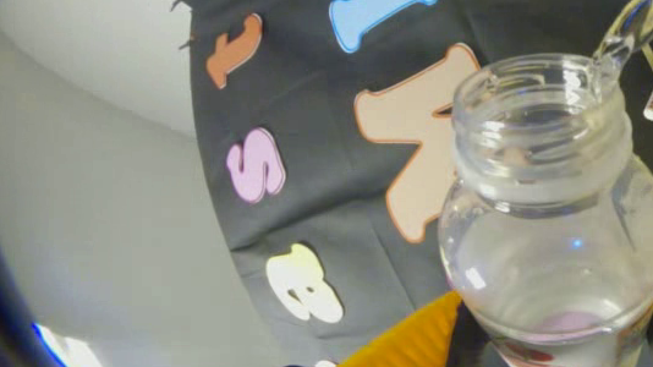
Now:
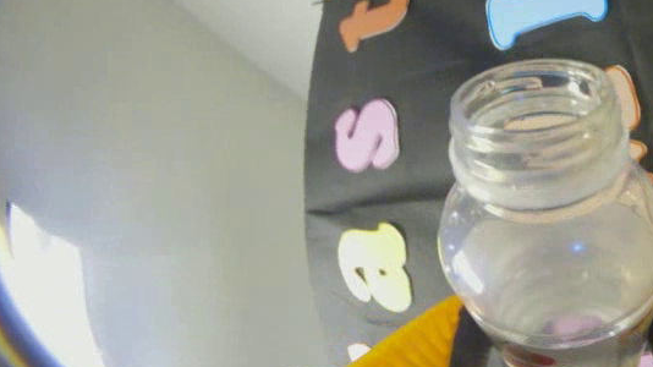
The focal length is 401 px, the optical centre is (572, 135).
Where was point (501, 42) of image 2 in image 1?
[349, 45]
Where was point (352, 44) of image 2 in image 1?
[221, 80]
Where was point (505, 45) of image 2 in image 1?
[353, 48]
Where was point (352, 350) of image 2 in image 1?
[324, 362]
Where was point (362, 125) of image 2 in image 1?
[249, 157]
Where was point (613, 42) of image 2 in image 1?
[452, 21]
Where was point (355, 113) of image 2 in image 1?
[240, 146]
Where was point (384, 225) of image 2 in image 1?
[295, 246]
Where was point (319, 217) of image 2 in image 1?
[242, 252]
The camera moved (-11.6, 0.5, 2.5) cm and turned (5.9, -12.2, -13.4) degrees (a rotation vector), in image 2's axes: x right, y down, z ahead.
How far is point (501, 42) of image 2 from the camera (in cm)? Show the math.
Match in image 1: (349, 45)
Lens distortion: too large to triangulate
Estimated depth ~ 90.7 cm
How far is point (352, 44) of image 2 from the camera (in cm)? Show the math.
Match in image 1: (221, 80)
Lens distortion: too large to triangulate
Estimated depth ~ 105.9 cm
